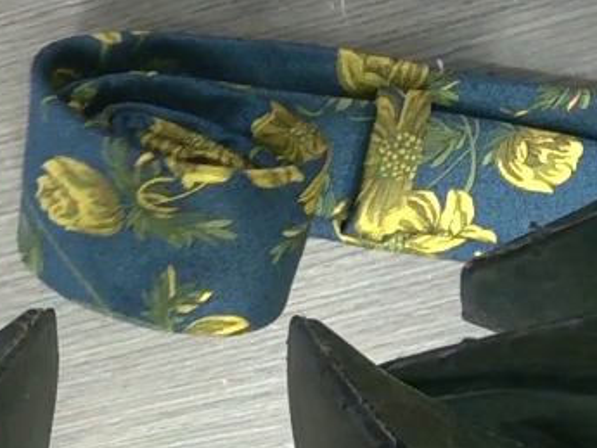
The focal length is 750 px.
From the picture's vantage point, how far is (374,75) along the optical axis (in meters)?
0.204

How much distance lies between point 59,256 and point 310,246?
8.7 cm

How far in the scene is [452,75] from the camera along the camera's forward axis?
0.206 meters

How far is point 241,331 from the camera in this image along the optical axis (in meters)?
0.178

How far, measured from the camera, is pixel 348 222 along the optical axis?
212 millimetres

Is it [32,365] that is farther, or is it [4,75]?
[4,75]

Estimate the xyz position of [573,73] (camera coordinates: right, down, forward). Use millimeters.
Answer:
(74, -41, 221)

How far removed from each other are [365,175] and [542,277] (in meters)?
0.068

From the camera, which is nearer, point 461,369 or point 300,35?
point 461,369

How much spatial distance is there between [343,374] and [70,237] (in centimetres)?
8.3

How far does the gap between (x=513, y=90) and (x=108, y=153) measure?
0.113 m

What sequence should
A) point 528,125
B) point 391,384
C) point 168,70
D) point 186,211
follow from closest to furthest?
point 391,384, point 186,211, point 168,70, point 528,125

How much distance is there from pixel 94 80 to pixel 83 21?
0.94 inches

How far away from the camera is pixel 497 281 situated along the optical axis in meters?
0.156

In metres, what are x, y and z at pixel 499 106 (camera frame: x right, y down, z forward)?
(0.053, -0.031, 0.212)

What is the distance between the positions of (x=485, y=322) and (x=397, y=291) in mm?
81

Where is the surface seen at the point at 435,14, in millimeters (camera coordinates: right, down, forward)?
(35, -55, 207)

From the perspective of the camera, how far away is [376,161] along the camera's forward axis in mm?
203

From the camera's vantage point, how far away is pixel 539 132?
213 millimetres

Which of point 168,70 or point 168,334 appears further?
point 168,334

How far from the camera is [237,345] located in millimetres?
244

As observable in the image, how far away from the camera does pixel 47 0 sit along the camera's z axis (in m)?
0.188

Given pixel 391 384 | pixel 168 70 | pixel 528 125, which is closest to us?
pixel 391 384
